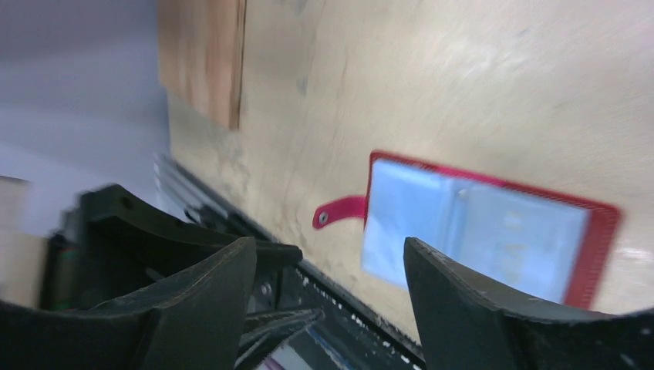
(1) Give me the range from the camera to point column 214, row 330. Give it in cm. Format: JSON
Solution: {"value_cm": 9.5}
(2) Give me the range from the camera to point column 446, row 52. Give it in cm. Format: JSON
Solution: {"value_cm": 21.1}
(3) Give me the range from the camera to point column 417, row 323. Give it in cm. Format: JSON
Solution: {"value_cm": 12.5}
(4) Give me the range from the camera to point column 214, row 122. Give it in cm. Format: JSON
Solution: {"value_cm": 45.3}
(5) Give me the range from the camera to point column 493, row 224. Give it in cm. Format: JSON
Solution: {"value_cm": 20.7}
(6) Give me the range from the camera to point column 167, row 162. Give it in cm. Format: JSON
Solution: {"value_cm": 60.8}
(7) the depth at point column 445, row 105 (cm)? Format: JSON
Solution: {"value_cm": 21.9}
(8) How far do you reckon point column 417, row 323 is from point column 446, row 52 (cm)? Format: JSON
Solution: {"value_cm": 16.7}
